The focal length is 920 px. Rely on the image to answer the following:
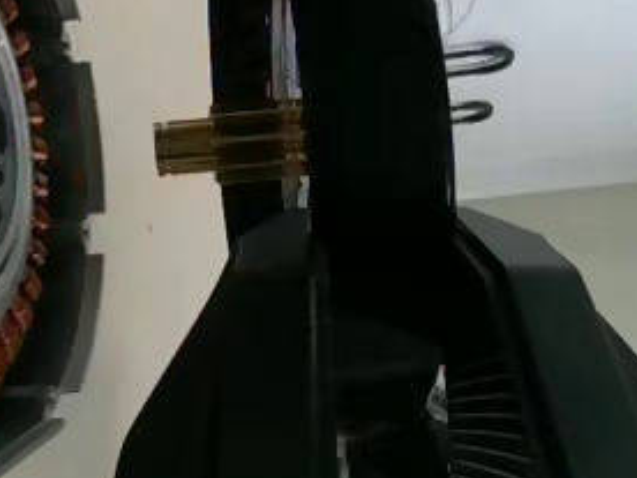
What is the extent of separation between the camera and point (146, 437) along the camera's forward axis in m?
0.067

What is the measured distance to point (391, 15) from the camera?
0.082 m

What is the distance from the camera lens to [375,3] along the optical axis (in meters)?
0.082

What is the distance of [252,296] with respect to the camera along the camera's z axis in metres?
0.074

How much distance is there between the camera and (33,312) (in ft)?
0.504

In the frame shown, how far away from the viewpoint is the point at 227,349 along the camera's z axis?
0.071 metres

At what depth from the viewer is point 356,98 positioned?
83 mm

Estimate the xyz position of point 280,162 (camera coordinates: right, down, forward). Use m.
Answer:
(-0.005, -0.009, 0.109)

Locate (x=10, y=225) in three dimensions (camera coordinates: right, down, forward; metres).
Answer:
(-0.046, -0.002, 0.136)

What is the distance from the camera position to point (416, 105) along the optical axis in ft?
0.274

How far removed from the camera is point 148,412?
0.069 m

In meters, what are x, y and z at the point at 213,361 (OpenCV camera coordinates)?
(-0.008, 0.009, 0.070)
